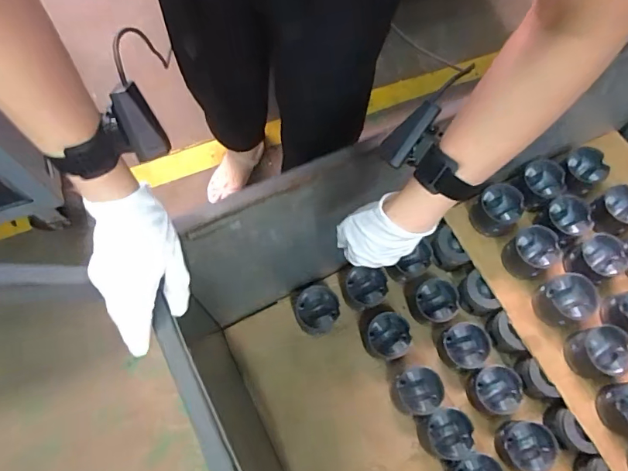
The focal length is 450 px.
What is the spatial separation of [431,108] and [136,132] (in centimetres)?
27.3

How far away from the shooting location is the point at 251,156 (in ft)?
4.095

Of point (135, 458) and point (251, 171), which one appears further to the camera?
point (251, 171)

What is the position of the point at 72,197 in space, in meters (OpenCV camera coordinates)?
(-0.617, -0.098, 1.150)

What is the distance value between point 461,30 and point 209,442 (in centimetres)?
154.4

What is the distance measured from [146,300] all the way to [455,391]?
688 mm

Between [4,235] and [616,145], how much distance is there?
1.437 metres

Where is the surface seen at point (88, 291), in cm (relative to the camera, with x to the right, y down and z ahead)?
(-56.0, 13.9, 111.7)

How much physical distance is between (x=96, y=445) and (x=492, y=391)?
0.869m

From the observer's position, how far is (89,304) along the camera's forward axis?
3.651 feet

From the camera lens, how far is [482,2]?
1507 mm

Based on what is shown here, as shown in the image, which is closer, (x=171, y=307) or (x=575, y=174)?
(x=171, y=307)

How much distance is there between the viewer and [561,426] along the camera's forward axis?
833mm

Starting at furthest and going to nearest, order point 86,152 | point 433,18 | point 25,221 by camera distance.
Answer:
point 433,18
point 25,221
point 86,152

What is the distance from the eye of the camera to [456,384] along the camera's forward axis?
922 millimetres

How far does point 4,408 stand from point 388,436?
0.860 m

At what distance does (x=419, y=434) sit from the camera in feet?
2.898

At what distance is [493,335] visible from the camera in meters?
0.911

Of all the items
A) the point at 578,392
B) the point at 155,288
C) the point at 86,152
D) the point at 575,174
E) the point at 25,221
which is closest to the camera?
the point at 86,152

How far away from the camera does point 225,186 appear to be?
1.236m

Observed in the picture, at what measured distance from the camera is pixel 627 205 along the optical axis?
922 mm

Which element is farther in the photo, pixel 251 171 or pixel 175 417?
pixel 251 171

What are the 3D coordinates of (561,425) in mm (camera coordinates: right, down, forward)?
(457, 352, 833)
